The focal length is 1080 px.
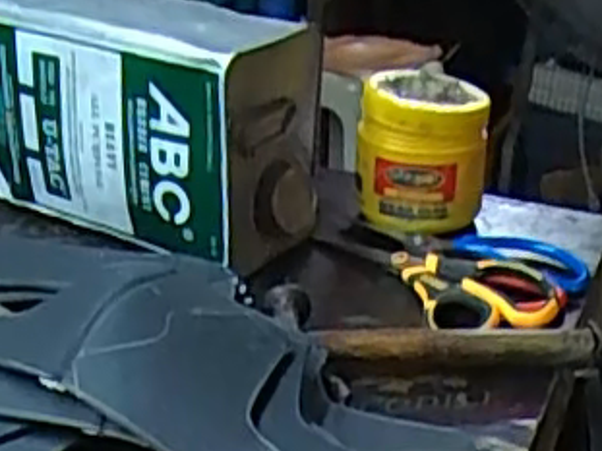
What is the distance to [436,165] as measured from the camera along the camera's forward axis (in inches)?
28.95

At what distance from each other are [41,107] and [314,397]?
0.330m

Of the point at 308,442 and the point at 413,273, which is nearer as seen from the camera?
the point at 308,442

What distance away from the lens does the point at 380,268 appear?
71.9 cm

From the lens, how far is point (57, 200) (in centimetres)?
78.5

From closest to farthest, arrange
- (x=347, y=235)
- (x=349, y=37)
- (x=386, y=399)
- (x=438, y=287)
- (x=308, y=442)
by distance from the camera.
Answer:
(x=308, y=442)
(x=386, y=399)
(x=438, y=287)
(x=347, y=235)
(x=349, y=37)

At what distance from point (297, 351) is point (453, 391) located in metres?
0.098

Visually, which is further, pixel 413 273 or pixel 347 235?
pixel 347 235

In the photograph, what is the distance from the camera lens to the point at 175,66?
677 millimetres

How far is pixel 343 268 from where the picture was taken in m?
0.727

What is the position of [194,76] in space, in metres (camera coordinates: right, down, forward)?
(-0.065, -0.092, 0.675)

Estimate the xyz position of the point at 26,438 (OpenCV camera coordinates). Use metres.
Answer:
(-0.129, 0.100, 0.523)

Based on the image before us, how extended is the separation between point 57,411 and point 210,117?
225 mm

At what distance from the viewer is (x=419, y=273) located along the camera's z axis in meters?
0.688

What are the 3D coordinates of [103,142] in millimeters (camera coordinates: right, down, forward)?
(-130, -55, 731)

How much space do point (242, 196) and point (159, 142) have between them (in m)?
0.066

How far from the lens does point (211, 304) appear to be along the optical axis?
21.71 inches

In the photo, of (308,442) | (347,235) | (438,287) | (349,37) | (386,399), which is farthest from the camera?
(349,37)

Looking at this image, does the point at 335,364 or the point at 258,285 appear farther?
the point at 258,285

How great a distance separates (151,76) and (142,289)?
19.1 centimetres

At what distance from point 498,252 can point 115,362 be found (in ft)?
1.003

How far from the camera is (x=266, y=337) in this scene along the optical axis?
54.6 centimetres

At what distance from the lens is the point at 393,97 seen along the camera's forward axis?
73.3 cm
